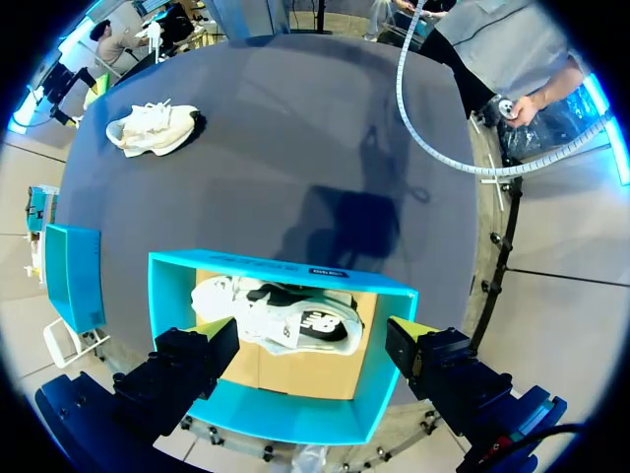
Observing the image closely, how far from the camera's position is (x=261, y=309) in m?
0.278

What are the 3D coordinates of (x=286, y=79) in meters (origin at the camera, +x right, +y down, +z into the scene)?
(-0.062, -0.378, 0.377)

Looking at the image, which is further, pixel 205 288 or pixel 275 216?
pixel 275 216

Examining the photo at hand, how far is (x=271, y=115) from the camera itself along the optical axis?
37.5cm

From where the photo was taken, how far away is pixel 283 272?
0.848 feet

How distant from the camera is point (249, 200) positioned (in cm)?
37.3

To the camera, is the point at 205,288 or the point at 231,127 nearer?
the point at 205,288

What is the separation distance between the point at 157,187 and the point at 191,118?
0.584 ft

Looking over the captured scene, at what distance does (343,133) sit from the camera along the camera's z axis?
374mm

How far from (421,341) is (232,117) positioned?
0.491m

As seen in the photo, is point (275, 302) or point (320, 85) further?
point (320, 85)

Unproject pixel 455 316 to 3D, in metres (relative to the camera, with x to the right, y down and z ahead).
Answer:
(0.320, 0.171, 0.369)

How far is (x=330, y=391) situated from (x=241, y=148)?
54.1 cm

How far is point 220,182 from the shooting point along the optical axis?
14.72 inches

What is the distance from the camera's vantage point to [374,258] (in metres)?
0.371

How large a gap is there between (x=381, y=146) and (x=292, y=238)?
25.5 centimetres

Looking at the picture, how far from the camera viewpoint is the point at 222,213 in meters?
0.373
